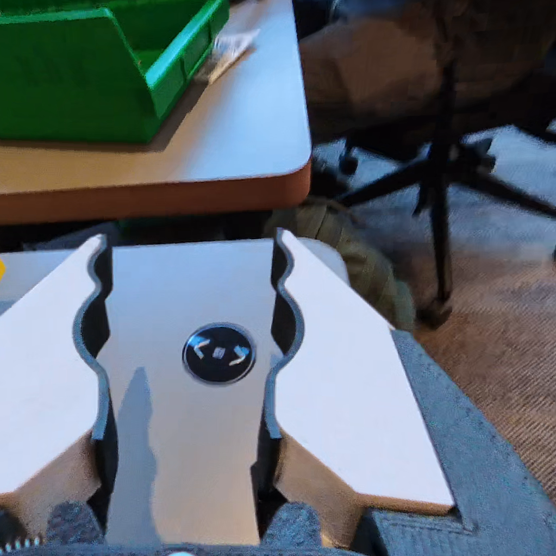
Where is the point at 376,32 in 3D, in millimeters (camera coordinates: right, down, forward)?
(131, -354, 670)

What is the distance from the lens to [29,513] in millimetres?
58

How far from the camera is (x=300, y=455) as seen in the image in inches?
2.76

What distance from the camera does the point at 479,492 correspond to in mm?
70

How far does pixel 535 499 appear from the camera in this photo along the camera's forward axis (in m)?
0.070

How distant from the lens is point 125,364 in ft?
0.673

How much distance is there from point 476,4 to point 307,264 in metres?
0.727

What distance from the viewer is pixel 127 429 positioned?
18.3 cm

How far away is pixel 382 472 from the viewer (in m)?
0.070

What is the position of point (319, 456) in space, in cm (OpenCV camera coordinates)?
(0.5, 2.7, 7.0)

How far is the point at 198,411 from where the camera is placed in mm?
189

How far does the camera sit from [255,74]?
1.410ft

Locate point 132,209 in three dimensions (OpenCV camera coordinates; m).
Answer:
(-0.116, -0.054, 0.324)
